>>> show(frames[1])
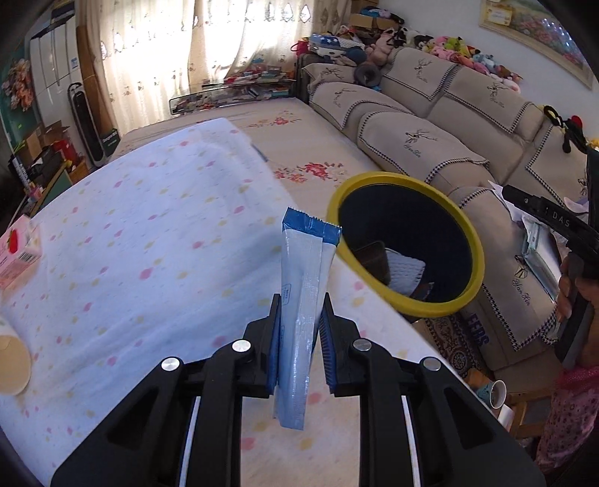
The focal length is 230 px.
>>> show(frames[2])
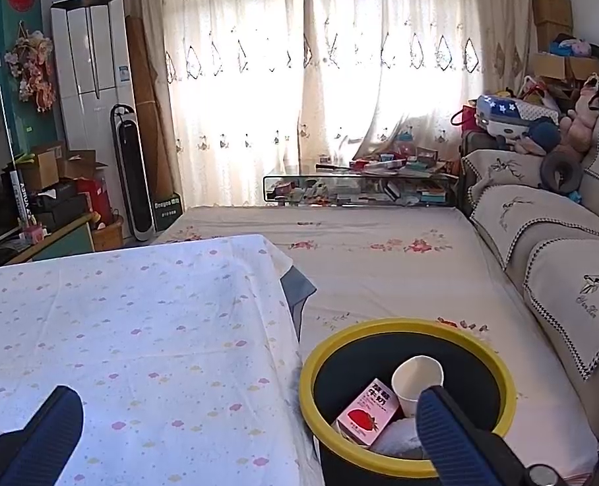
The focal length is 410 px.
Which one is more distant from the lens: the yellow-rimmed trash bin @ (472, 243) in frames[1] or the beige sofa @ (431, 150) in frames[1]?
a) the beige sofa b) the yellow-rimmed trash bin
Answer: a)
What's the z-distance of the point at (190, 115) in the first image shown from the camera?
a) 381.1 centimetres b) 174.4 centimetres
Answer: b)
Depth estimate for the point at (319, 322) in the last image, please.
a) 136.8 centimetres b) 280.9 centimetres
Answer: a)
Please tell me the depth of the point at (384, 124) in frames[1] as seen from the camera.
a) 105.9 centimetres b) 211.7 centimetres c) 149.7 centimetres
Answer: a)
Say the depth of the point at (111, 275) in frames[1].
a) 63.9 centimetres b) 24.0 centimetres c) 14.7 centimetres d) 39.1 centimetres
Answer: c)
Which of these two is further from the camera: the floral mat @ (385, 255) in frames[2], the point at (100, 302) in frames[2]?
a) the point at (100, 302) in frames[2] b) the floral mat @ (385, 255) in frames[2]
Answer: b)
